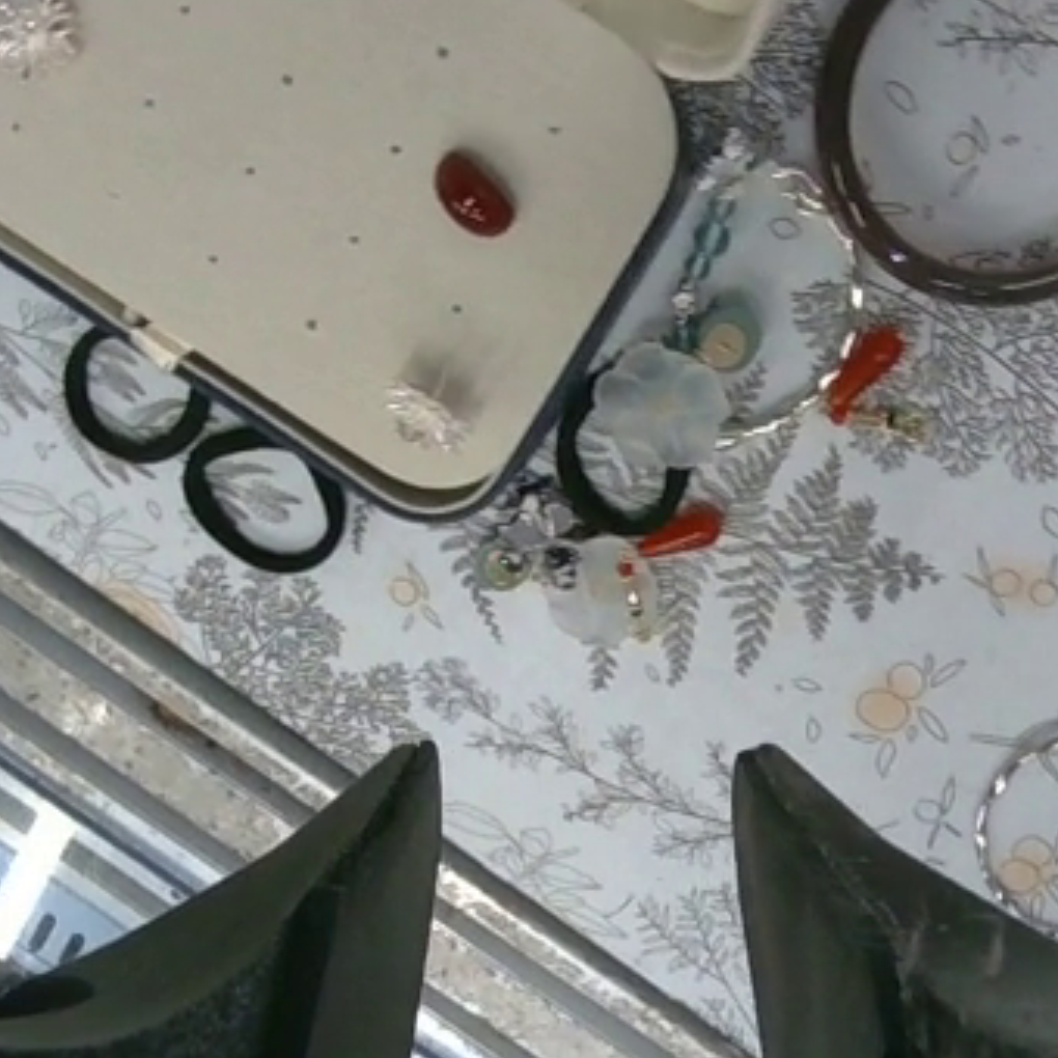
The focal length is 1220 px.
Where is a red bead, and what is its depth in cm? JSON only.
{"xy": [474, 197], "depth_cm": 23.9}
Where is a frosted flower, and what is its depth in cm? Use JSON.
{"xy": [661, 399], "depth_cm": 27.4}
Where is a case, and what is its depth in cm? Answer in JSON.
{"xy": [309, 26], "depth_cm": 23.7}
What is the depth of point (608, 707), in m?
0.317
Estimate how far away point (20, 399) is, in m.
0.320
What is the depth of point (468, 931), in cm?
35.4
